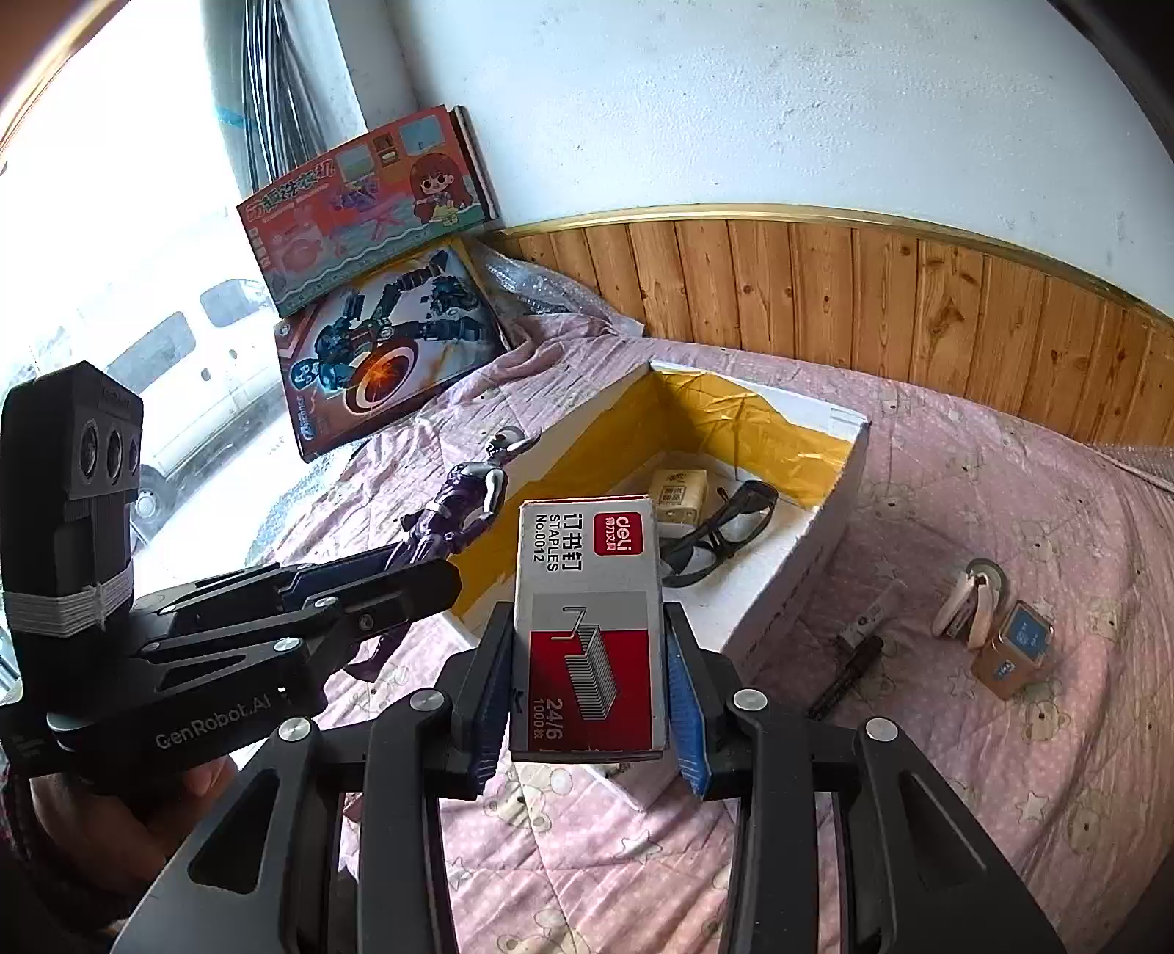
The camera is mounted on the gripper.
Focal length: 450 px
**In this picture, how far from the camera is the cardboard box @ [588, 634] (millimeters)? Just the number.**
105

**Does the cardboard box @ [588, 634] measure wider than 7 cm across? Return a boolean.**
false

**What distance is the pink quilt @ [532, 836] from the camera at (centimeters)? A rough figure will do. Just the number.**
24

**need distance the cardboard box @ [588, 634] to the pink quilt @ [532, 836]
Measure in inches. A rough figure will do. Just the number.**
9

